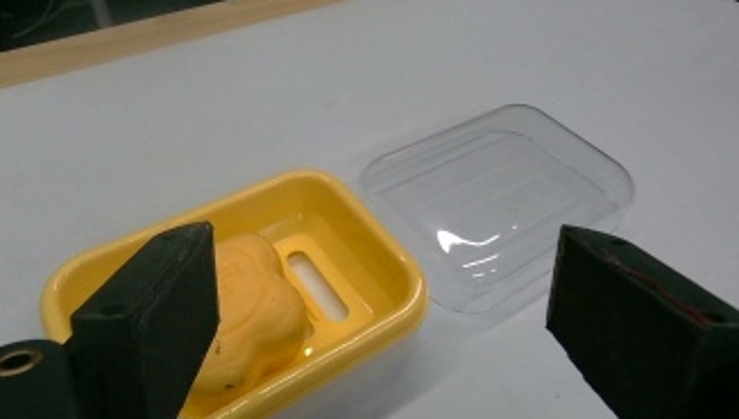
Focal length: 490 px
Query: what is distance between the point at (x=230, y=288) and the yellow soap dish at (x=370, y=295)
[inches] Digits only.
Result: 2.6
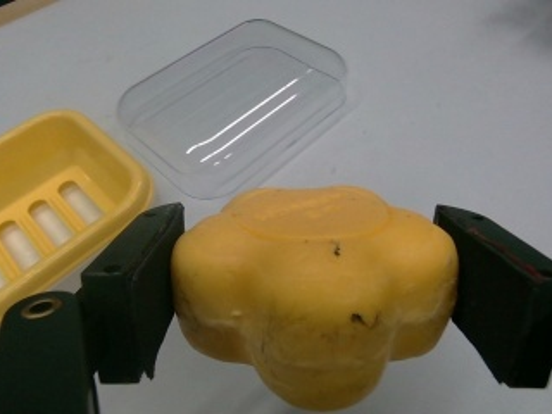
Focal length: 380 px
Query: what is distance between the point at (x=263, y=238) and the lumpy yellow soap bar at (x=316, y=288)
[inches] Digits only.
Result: 0.6
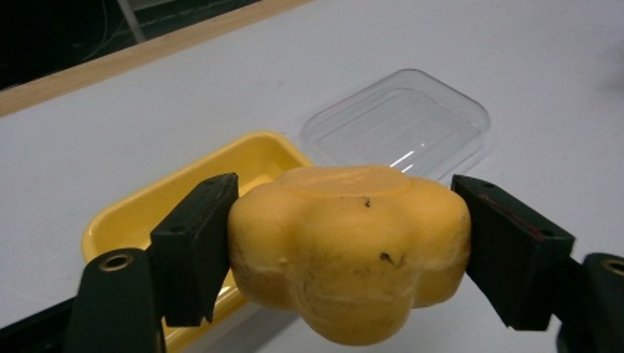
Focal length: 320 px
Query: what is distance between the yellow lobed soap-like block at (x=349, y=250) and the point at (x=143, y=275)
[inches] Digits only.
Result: 1.6
